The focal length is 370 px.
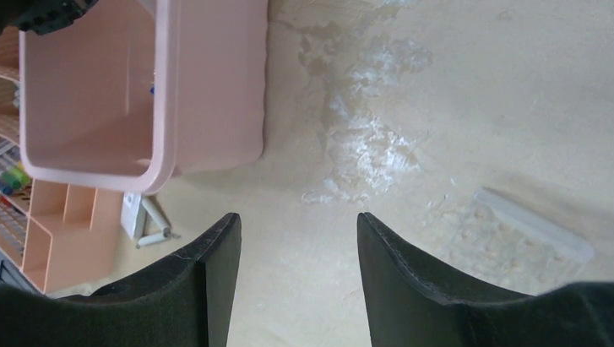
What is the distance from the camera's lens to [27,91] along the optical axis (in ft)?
1.145

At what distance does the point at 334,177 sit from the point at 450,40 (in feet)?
0.482

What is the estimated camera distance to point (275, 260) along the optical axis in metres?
0.376

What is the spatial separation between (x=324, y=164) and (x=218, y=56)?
132 millimetres

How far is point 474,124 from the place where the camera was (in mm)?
280

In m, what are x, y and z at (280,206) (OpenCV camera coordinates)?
(-0.027, 0.033, 0.371)

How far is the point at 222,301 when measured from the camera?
0.114 metres

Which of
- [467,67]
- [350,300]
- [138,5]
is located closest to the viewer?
[467,67]

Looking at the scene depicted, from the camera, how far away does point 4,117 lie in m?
0.591

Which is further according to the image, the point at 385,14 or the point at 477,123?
the point at 385,14

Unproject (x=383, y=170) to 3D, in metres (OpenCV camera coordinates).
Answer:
(0.066, -0.002, 0.316)

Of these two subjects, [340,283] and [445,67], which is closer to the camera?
[445,67]

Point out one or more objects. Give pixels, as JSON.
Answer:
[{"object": "clear rack", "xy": [529, 225]}]

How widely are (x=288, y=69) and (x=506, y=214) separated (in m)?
0.232

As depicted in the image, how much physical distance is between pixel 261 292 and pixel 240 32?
0.847 feet

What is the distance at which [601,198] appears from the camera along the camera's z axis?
0.790 feet

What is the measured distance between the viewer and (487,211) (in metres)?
0.275

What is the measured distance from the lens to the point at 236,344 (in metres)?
0.405
